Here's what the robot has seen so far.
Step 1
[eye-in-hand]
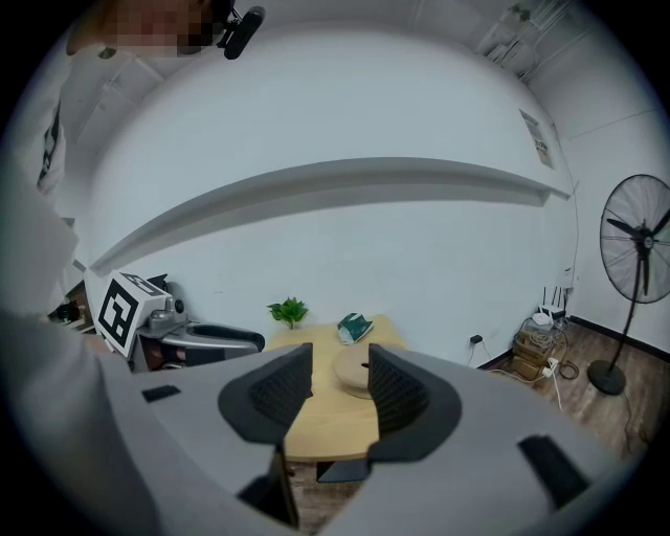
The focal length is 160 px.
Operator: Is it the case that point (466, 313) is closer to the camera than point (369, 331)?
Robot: no
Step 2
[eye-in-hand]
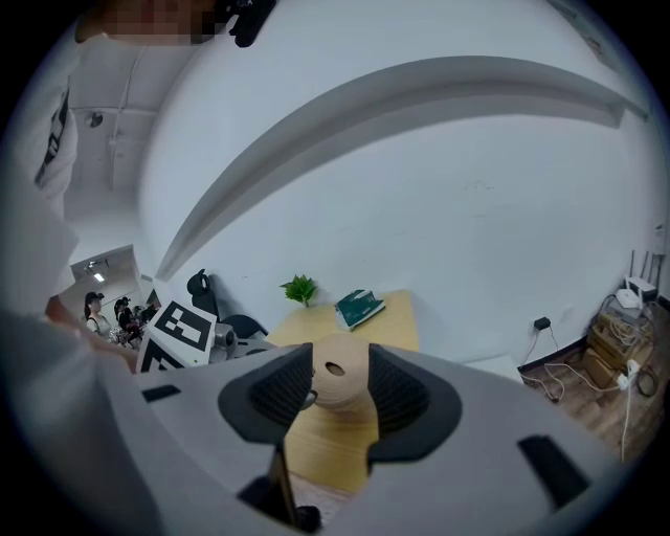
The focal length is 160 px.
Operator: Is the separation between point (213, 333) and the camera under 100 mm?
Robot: no
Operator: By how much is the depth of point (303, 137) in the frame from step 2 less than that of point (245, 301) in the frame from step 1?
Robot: 259 mm
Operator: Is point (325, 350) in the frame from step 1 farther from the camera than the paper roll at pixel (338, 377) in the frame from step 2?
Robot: yes
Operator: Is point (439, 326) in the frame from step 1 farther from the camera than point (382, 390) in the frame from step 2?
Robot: yes
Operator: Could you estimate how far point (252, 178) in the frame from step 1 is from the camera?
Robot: 597 mm
